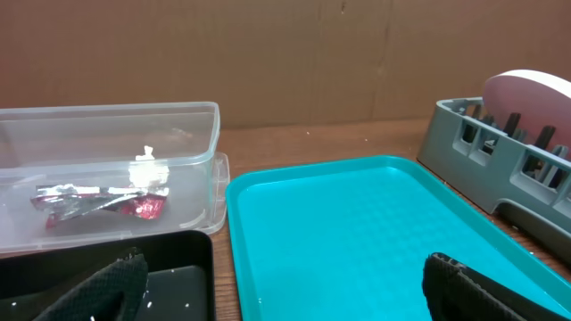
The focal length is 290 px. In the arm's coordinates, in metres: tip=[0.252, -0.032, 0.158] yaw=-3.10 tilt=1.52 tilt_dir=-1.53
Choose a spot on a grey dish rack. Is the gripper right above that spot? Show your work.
Grey dish rack: at (480, 161)
Spot straight below the gripper: below the image
Offset right in the image ≈ 0.272 m
Offset up in the image ≈ 0.277 m
Image right, in the arm's axes = (cos(yaw), sin(yaw)) = (cos(-3.10), sin(-3.10)) = (-0.999, -0.042)
Image up, in the arm's axes = (-sin(yaw), cos(yaw)) = (0.042, -0.999)
Move = offset right * image right + offset up * image up = 0.272 * (-0.999, -0.042) + 0.277 * (0.042, -0.999) = (-0.260, -0.288) m
New position = tip + move = (0.252, -0.032) + (-0.260, -0.288) = (-0.008, -0.320) m
Distance to move = sqrt((-0.260)^2 + (-0.288)^2) = 0.388 m
Lined up (within 0.02 m)? 0.388 >= 0.02, so no
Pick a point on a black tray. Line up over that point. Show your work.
Black tray: at (32, 272)
Spot straight below the gripper: below the image
Offset right in the image ≈ -0.225 m
Offset up in the image ≈ 0.111 m
Image right, in the arm's axes = (cos(yaw), sin(yaw)) = (cos(-3.10), sin(-3.10)) = (-0.999, -0.042)
Image up, in the arm's axes = (-sin(yaw), cos(yaw)) = (0.042, -0.999)
Move = offset right * image right + offset up * image up = -0.225 * (-0.999, -0.042) + 0.111 * (0.042, -0.999) = (0.229, -0.101) m
New position = tip + move = (0.252, -0.032) + (0.229, -0.101) = (0.481, -0.133) m
Distance to move = sqrt(0.229^2 + (-0.101)^2) = 0.250 m
Lined up already (within 0.02 m)? 0.250 >= 0.02, so no
